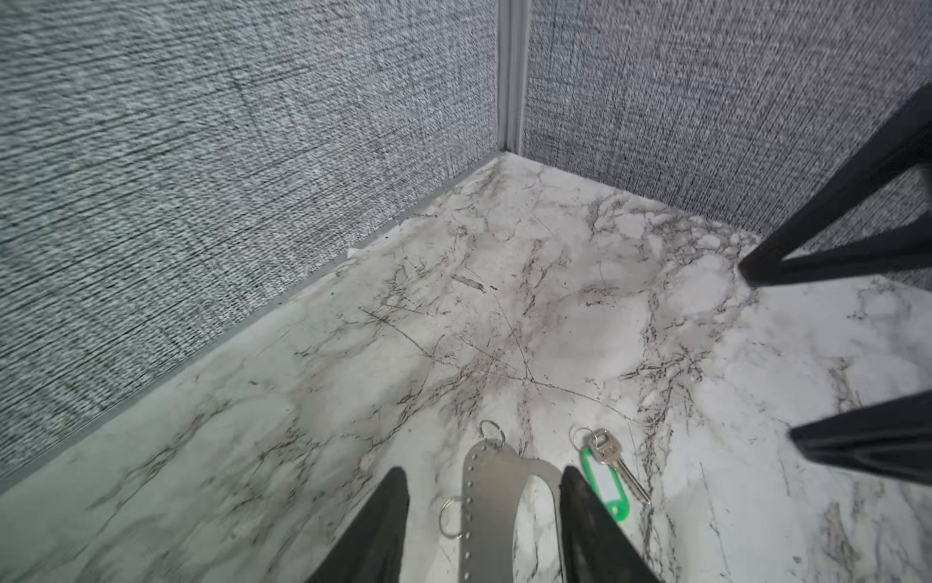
- Which edge of the green tag at pixel (603, 476), right or left as the camera sees it, should a person grab to hold it at the end nearest the gripper?
- left
- As seen from the camera, a string stretched from the gripper to the silver key at pixel (603, 444) would run in which direction, right or left?
- right
